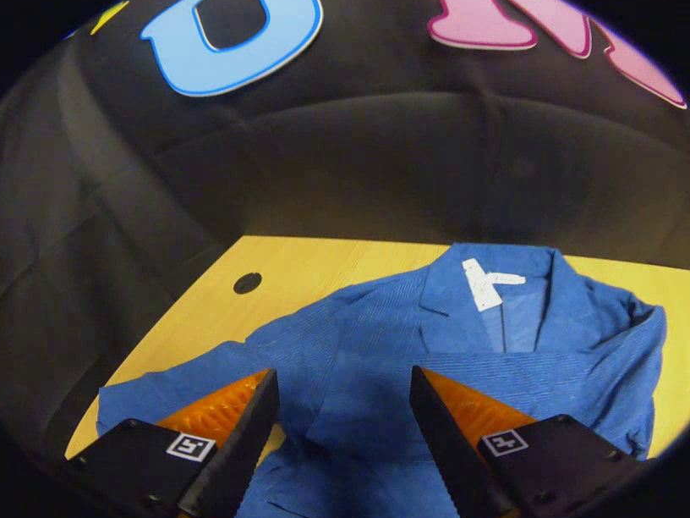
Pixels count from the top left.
Q: Would you say the table at pixel [304, 269] or the garment at pixel [473, 359] is farther from the camera?
A: Seen from the camera, of the table at pixel [304, 269] and the garment at pixel [473, 359] the further one is the table.
Q: Pixel [297, 212] and the table at pixel [304, 269]: distance? Report lengths in cm. Roughly is fine.
A: The distance separating pixel [297, 212] and the table at pixel [304, 269] is roughly 12 cm.
Q: What's the distance from my viewpoint to pixel [190, 410]? Report lengths in cm. Roughly is fine.
A: Looking through the camera, pixel [190, 410] is about 9 cm away.
Q: Give an estimate of the distance between the garment at pixel [473, 359] and pixel [501, 207]. Report lengths in cm. Roughly is fine.
A: The segment joining the garment at pixel [473, 359] and pixel [501, 207] has a length of 23 cm.
Q: How far off is pixel [258, 92] from whoever took this picture? Report lengths in cm. Roughly is fine.
A: From the viewpoint of this photo, pixel [258, 92] is 30 cm away.
Q: Checking: how far is pixel [190, 410] from pixel [258, 92]? Report lengths in cm. Roughly is fine.
A: Taking depth into account, pixel [190, 410] and pixel [258, 92] are 40 cm apart.
